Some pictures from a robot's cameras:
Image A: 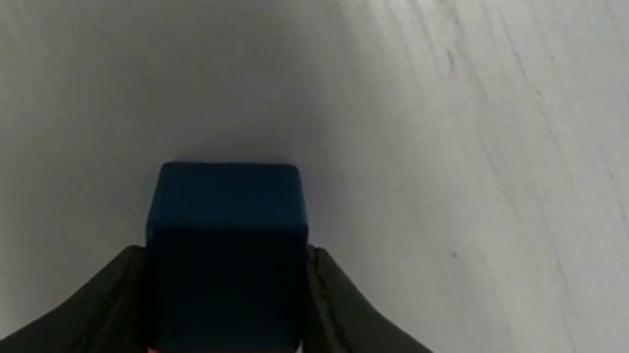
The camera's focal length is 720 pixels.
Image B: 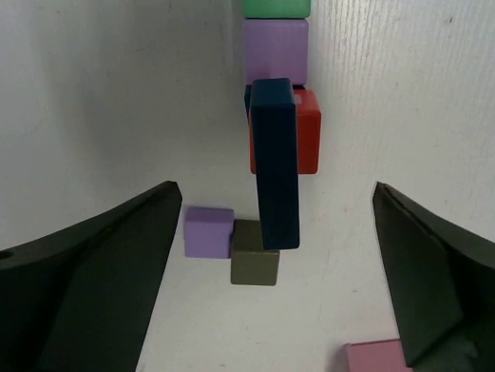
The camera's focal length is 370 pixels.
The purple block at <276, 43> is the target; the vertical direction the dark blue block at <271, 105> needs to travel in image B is up.
